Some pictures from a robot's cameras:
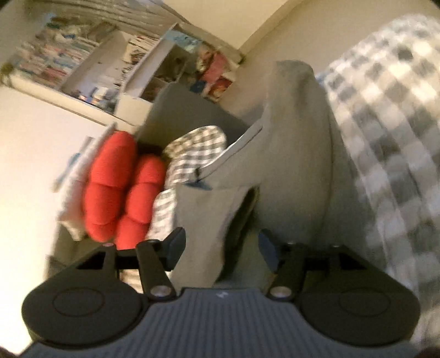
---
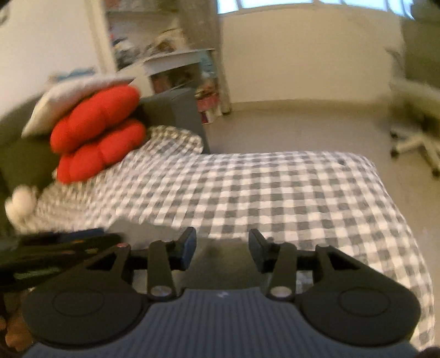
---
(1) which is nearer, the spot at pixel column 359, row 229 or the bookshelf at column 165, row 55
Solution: spot at pixel column 359, row 229
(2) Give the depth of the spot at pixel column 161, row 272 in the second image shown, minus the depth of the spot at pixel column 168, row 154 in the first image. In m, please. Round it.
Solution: -0.52
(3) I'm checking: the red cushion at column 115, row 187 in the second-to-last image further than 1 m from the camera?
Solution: no
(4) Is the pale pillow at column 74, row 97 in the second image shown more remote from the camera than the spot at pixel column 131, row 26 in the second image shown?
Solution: no
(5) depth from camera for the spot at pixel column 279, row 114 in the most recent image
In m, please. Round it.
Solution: 1.65
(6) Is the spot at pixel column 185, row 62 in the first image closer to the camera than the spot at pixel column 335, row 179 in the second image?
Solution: no
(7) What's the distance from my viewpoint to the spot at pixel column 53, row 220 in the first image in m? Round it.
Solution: 0.80
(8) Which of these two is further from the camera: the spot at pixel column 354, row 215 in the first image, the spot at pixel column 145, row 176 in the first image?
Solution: spot at pixel column 145, row 176 in the first image
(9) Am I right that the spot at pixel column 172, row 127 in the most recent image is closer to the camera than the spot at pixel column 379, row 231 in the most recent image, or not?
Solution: no
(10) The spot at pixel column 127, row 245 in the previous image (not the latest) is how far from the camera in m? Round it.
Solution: 0.50
